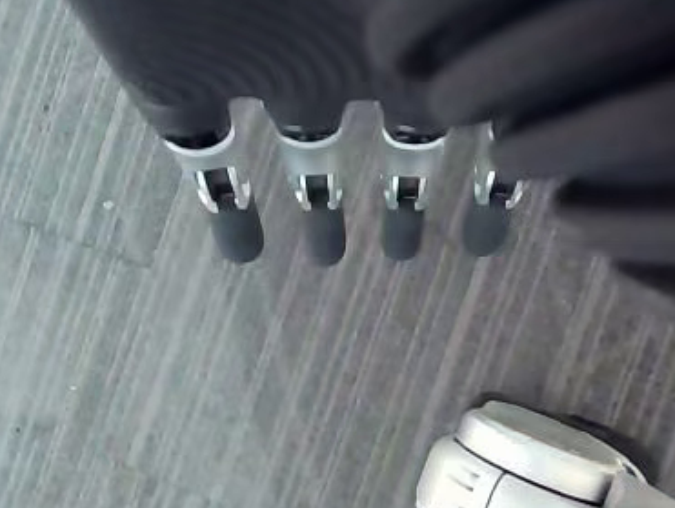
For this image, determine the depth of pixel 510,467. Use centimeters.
approximately 25.8 cm
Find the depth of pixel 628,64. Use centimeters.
approximately 6.4 cm
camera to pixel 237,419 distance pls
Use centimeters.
approximately 60.3 cm
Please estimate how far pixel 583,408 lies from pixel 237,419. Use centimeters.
approximately 36.7 cm
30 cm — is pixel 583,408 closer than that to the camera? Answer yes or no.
no
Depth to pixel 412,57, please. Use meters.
approximately 0.083 m
